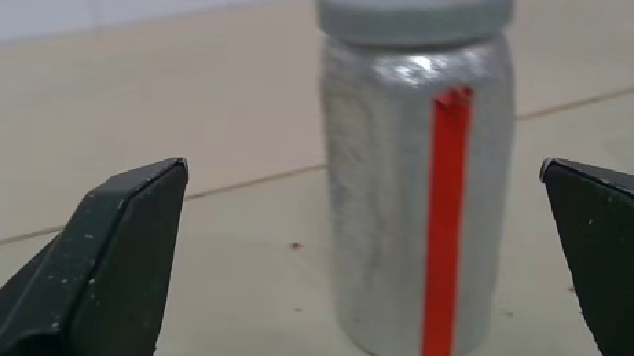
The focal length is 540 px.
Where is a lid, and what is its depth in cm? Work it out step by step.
Location: (402, 7)
Opposite edges: (318, 8), (512, 8)
Apparent size = 512 - 318 = 194 px
Real size ≈ 4.6 cm
Depth = focal length × real size / apparent size = 540 × 4.6 / 194 = 12.8 cm
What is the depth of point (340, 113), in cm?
13.9
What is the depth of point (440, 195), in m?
0.14
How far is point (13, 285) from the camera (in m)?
0.06
